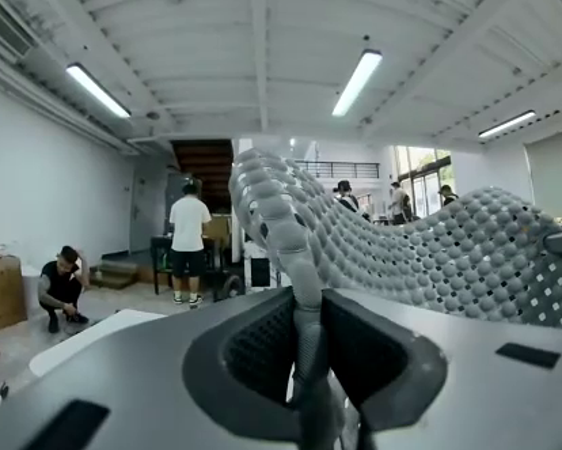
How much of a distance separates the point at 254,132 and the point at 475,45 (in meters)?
3.213

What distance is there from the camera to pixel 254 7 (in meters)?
0.989

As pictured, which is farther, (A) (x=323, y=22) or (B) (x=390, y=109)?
(B) (x=390, y=109)

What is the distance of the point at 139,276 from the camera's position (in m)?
3.224

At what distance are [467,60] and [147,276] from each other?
5.431 meters

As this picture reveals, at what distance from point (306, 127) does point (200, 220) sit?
2272 mm

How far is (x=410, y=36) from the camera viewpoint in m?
1.170

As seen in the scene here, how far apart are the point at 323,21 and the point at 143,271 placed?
13.800 feet

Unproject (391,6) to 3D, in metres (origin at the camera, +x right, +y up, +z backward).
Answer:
(0.838, 1.699, -0.906)

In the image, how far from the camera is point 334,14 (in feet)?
3.618

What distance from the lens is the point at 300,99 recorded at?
2555 millimetres

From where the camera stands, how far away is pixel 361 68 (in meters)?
1.455

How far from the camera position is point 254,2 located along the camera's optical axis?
940 millimetres

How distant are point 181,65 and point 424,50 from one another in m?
2.660

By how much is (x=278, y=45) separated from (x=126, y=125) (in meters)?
2.886

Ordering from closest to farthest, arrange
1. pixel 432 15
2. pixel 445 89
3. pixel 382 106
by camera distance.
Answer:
pixel 432 15, pixel 445 89, pixel 382 106

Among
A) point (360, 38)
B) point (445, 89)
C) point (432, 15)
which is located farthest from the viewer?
point (445, 89)

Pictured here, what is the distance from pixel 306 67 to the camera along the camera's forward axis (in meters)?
1.846

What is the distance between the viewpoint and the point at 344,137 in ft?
10.774

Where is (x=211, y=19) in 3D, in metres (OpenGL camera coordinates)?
(-0.664, 1.688, -1.193)

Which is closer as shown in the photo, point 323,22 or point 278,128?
point 323,22

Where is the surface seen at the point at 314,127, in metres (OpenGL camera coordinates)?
(0.557, 1.685, -3.237)

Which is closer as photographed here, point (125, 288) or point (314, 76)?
point (314, 76)
